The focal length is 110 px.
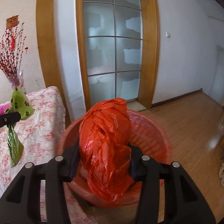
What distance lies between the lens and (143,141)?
1.126ft

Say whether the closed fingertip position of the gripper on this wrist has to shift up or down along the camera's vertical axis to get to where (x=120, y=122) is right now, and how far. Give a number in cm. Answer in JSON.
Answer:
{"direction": "up", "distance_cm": 2.8}

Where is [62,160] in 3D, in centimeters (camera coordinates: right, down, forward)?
(-3.7, 3.8, 6.9)

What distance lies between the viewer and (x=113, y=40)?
1.149 meters

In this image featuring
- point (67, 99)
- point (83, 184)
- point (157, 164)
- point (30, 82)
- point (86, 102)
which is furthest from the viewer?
point (86, 102)

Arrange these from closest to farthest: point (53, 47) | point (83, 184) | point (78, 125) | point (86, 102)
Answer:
point (83, 184) < point (78, 125) < point (53, 47) < point (86, 102)

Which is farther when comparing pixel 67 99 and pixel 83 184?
pixel 67 99

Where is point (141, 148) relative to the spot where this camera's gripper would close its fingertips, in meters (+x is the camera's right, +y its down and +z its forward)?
(0.119, 0.092, 0.226)

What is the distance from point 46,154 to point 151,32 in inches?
63.78

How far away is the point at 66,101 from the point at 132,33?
1.276m

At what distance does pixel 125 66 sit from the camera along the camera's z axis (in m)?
1.441

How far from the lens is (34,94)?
445 millimetres

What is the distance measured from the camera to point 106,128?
87 millimetres

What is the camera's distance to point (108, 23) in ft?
3.198

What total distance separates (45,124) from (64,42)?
813 millimetres

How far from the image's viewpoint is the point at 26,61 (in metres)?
0.616

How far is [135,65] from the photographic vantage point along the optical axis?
4.886 feet

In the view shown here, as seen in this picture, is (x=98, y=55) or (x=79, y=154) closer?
(x=79, y=154)

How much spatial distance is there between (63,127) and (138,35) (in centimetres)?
157.0

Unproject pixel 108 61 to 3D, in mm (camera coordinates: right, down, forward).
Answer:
(-32, -666, 1295)

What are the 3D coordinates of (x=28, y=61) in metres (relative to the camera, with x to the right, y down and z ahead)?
(-0.719, -0.447, 0.628)

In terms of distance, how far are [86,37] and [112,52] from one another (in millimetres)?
394

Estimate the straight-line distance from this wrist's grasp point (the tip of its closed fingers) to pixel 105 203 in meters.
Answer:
0.119

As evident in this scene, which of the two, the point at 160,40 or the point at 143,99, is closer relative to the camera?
the point at 160,40

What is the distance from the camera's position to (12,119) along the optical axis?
118mm

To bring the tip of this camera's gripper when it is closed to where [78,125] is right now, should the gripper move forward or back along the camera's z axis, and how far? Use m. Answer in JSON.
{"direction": "forward", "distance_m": 0.167}

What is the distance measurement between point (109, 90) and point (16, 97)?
4.699 feet
